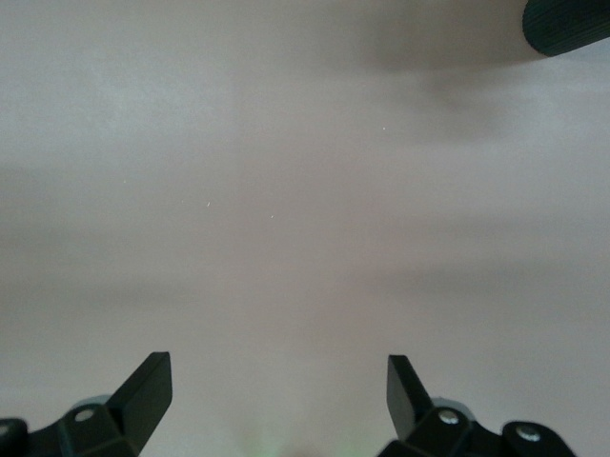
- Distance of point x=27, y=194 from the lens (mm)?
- Point x=27, y=194 sits about 559 mm away.
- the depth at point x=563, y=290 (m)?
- I'd estimate 0.567 m.
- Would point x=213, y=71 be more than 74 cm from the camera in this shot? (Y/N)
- N
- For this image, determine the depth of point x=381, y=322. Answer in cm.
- I'd estimate 58.9 cm.
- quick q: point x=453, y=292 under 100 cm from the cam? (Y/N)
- Y
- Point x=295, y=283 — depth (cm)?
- Around 57.9 cm.
